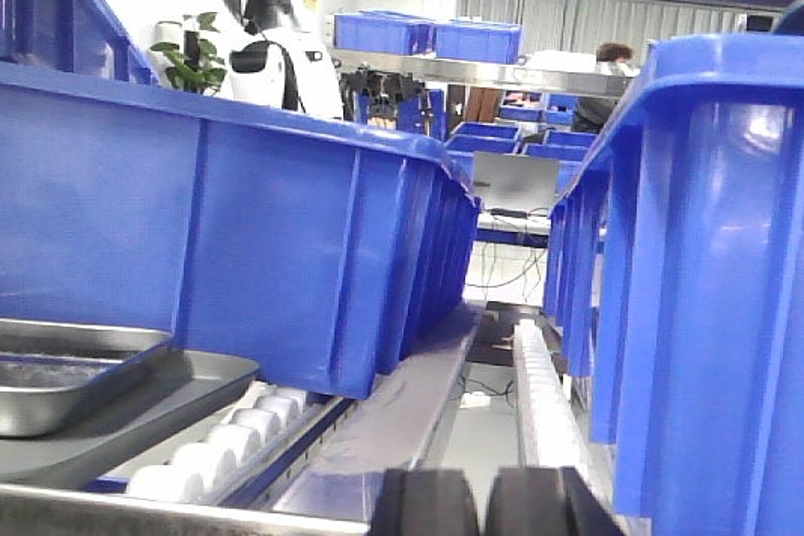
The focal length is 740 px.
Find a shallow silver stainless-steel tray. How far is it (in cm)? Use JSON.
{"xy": [53, 371], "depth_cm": 44.3}
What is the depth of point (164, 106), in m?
0.443
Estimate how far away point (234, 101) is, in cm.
44.5
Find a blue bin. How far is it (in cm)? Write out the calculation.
Location: (250, 231)
Edge pixels: (191, 346), (237, 102)
Size in the image = sqrt((237 - 191)^2 + (346 - 102)^2) = 248 px
Actual size: about 15.7 cm
Distance from the camera = focal length * actual size / size in the image = 740 * 15.7 / 248 = 46.8 cm
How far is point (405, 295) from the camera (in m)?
0.511
